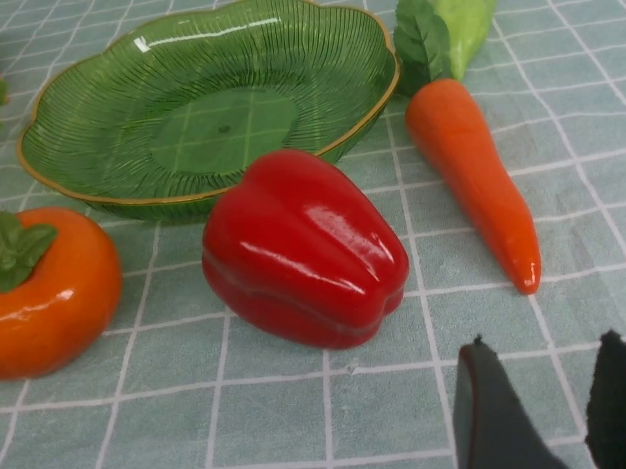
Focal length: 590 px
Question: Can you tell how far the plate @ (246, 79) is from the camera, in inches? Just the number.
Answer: 18.3

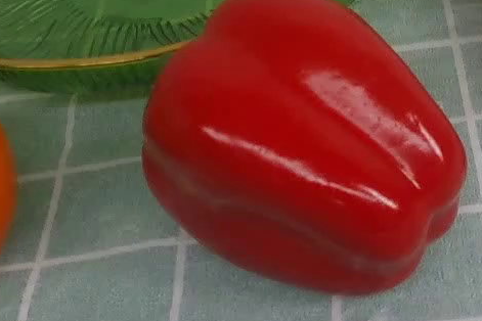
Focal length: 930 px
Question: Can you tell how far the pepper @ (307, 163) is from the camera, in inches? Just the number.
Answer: 9.3

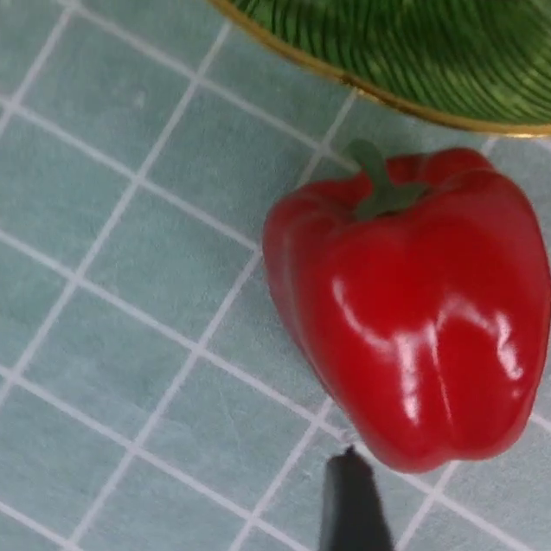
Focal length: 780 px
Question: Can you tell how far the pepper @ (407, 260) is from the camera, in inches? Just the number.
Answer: 7.8

